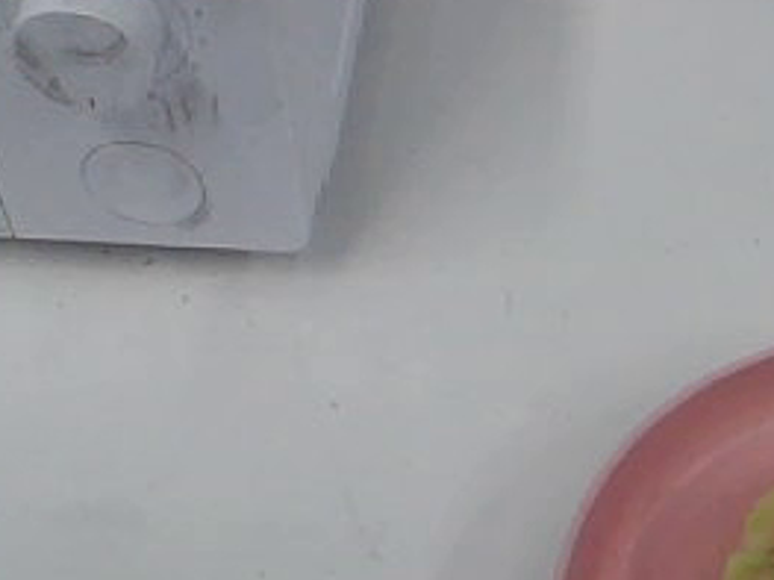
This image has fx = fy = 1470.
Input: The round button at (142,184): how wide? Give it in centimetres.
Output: The round button at (142,184) is roughly 3.5 cm across.
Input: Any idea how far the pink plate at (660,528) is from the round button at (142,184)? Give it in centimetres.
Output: Going straight from the pink plate at (660,528) to the round button at (142,184) covers 18.4 cm.
